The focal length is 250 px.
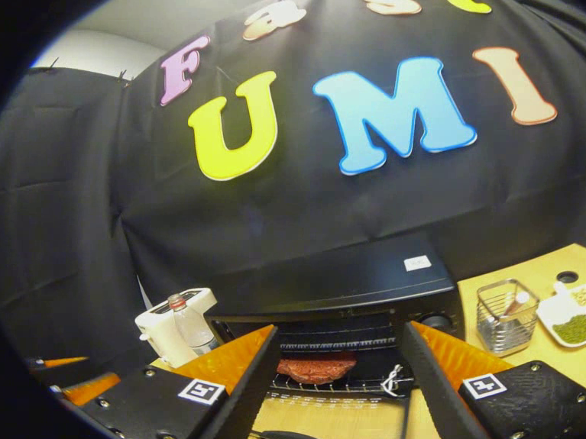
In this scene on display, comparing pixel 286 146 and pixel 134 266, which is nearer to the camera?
pixel 286 146

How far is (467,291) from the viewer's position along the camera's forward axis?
0.41 meters

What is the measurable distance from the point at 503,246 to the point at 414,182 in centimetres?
28.6

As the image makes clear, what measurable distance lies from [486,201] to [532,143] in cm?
23.0

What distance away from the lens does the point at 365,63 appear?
0.50m

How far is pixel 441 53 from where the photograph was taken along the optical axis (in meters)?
0.42

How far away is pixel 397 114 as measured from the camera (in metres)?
0.49

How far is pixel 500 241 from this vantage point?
1.373 ft

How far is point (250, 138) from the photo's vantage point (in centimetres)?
63.8

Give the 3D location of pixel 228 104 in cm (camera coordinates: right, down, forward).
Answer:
(-21.3, -39.1, 66.0)

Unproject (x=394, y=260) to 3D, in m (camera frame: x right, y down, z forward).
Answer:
(0.137, 0.064, 0.311)

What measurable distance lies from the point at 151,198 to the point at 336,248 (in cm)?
68.0

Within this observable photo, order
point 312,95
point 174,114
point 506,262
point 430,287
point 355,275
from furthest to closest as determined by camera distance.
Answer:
1. point 174,114
2. point 312,95
3. point 506,262
4. point 355,275
5. point 430,287

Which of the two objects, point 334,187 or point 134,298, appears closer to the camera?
point 334,187

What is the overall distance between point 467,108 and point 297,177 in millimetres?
469

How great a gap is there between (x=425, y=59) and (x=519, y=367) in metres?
0.71

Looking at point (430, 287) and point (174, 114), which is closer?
point (430, 287)

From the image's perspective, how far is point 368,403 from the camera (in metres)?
0.22

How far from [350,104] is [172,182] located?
61.0 centimetres

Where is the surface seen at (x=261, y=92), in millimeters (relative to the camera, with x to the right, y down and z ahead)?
(-106, -407, 615)

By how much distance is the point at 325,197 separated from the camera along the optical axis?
1.914 feet

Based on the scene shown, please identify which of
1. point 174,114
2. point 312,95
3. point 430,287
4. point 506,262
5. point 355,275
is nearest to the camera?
point 430,287

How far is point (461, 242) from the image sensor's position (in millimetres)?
463
